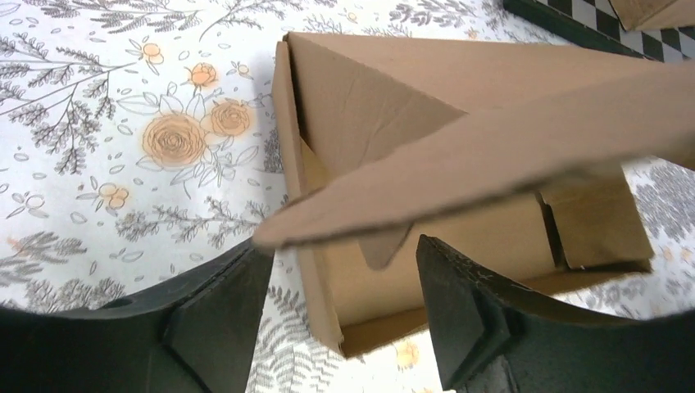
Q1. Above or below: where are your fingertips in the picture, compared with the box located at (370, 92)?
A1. below

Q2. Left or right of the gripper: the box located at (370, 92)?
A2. right

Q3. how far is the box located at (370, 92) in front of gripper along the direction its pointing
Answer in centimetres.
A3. 5.6 cm

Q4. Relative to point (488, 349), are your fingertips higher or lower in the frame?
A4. higher

